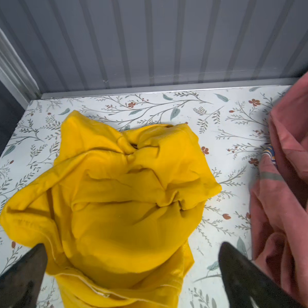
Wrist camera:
how far is the cloth at (126, 200) off the gripper centerline, left or right? I need it in inches. Positive means right. Answer: -0.2
In the direction the fingers point, how far is the cloth at (126, 200) ahead of the jaws? I need it in inches. Answer: 4.1
